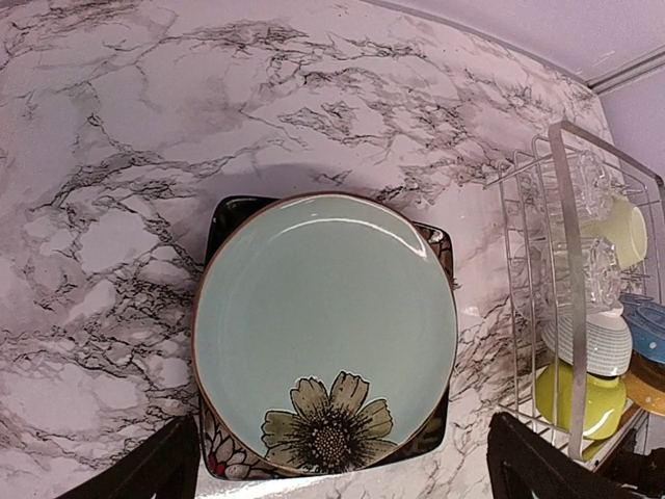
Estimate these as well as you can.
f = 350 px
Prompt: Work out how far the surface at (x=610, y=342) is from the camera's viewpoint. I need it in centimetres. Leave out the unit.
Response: 26.1

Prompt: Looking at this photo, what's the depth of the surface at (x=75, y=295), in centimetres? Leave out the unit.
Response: 19.0

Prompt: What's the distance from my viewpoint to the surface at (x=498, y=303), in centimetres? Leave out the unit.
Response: 33.7

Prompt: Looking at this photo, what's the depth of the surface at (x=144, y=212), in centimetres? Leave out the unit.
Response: 21.6

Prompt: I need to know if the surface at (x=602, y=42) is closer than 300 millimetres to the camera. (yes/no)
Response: no

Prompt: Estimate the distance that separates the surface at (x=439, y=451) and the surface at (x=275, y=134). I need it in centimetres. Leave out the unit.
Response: 31.6

